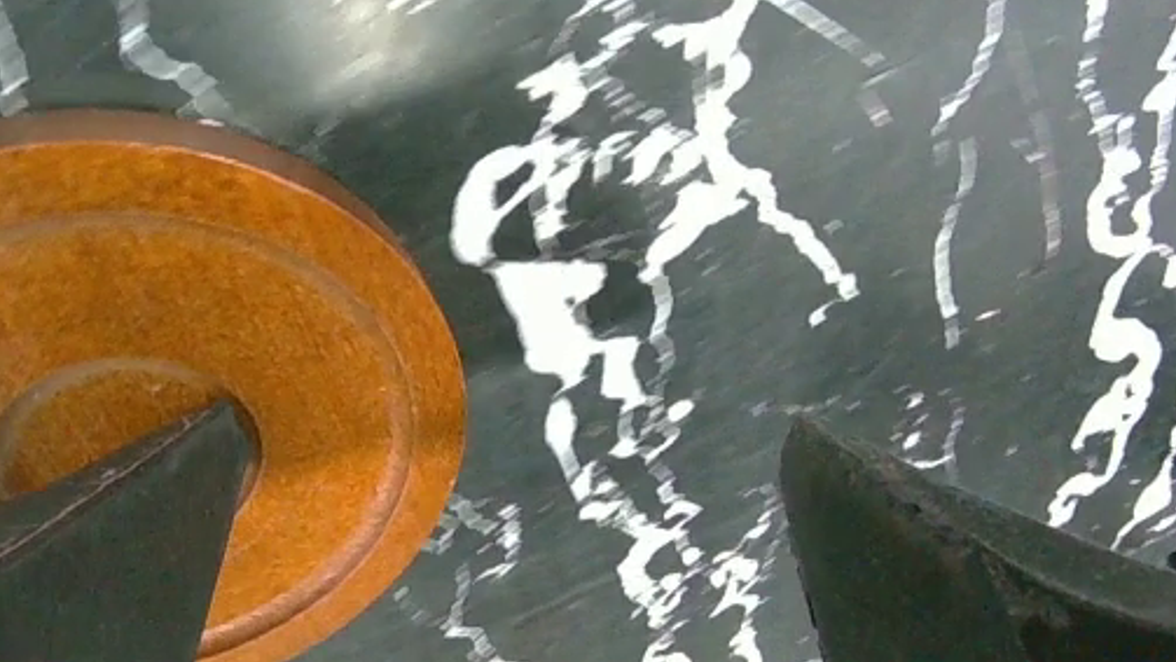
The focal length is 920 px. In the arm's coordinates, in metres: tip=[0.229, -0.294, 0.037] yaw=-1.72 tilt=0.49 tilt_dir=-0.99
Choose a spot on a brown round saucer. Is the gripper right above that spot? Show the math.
Brown round saucer: pixel (22, 291)
Going straight down, the gripper lands at: (466, 360)
Error right in the image ≈ -0.065 m
Error up in the image ≈ 0.033 m
Image right, in the arm's axes = (cos(yaw), sin(yaw)) = (cos(-1.72), sin(-1.72)) = (-0.149, -0.989)
Image up, in the arm's axes = (-sin(yaw), cos(yaw)) = (0.989, -0.149)
Move = error right * image right + error up * image up = -0.065 * (-0.149, -0.989) + 0.033 * (0.989, -0.149) = (0.042, 0.059) m
New position = tip + move = (0.229, -0.294) + (0.042, 0.059) = (0.271, -0.235) m
Length of the move = sqrt(0.042^2 + 0.059^2) = 0.072 m
Lined up (within 0.02 m)? 0.072 >= 0.02, so no
